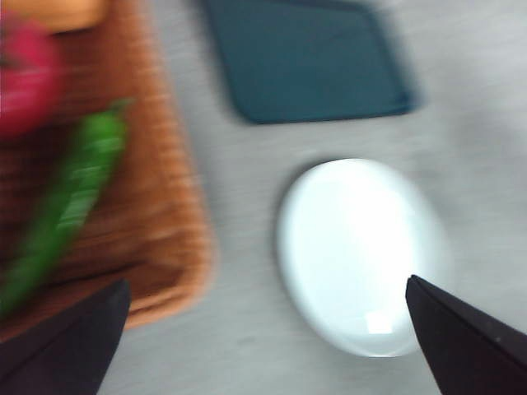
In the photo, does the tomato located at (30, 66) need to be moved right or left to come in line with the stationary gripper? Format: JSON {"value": "right"}
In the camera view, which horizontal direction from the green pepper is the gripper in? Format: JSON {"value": "right"}
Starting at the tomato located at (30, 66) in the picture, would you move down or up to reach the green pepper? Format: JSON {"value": "down"}
